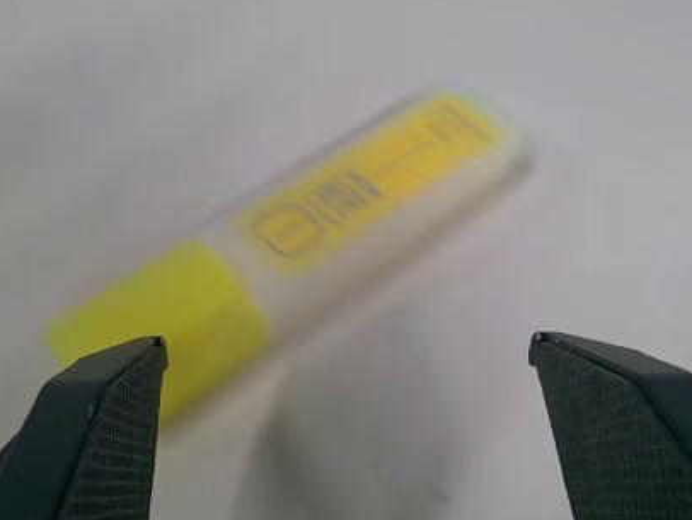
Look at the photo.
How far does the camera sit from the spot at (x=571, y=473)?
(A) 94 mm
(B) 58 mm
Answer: A
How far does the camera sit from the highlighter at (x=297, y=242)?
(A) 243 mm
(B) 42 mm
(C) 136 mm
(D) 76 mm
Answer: C
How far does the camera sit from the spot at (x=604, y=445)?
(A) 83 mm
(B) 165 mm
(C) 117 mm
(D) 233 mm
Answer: A
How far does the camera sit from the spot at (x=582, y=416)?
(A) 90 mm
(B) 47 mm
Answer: A
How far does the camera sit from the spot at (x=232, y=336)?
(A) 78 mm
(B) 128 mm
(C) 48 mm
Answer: B
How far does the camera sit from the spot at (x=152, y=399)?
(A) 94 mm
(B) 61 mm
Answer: A
